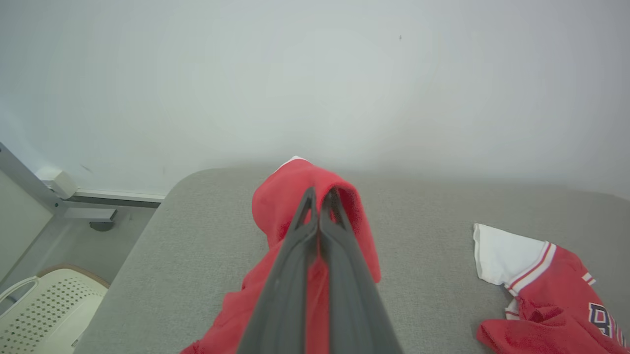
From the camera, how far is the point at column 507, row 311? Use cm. The depth of the point at column 507, row 311 is 33.8 centimetres.
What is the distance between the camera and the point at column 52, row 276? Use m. Seen from the camera, the point at column 52, row 276 lies at a depth of 0.554 metres.
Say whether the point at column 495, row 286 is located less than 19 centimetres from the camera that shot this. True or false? False.
